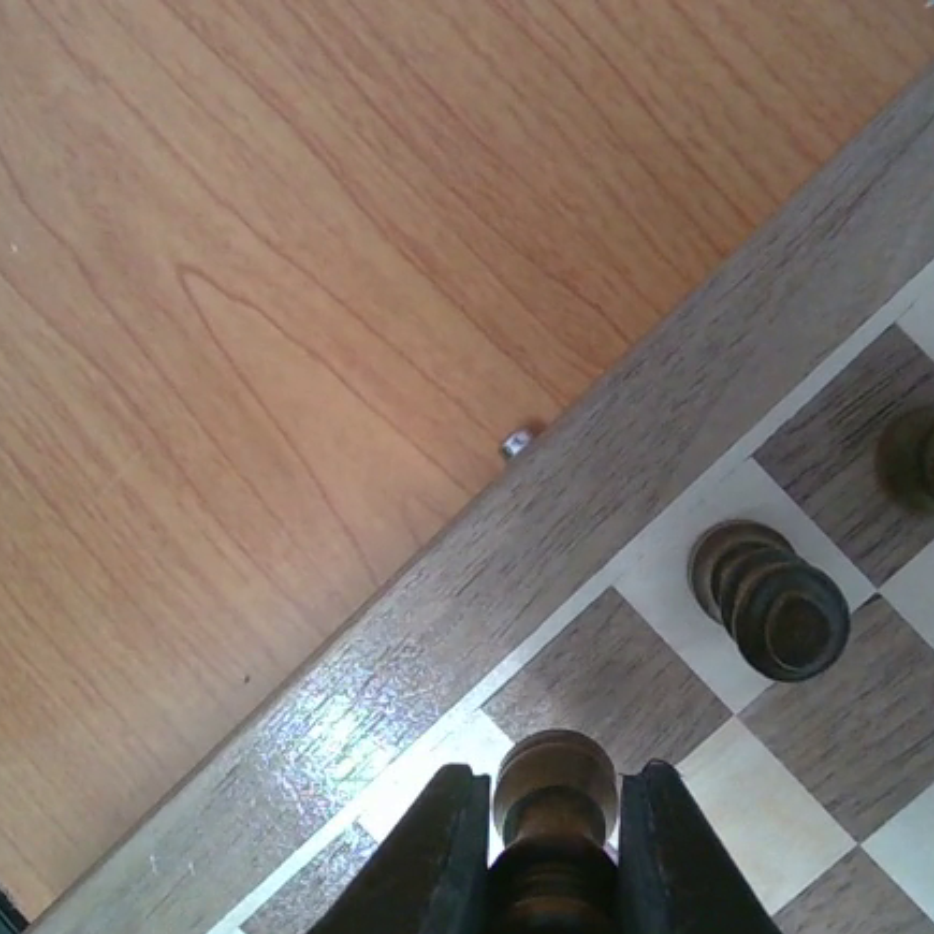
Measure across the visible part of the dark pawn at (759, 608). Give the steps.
Actual size ≈ 1.1 cm
Edge pixels: (733, 635), (804, 564)
Apparent size = sqrt((804 - 733)^2 + (635 - 564)^2) = 100 px
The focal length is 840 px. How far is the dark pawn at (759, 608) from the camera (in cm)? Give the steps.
Distance = focal length * actual size / apparent size = 840 * 1.1 / 100 = 9.2 cm
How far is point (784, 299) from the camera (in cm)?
13.3
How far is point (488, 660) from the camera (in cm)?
14.2
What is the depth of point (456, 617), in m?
0.142
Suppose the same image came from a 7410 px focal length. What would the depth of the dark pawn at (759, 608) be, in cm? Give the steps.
Distance = focal length * actual size / apparent size = 7410 * 1.1 / 100 = 81.5 cm
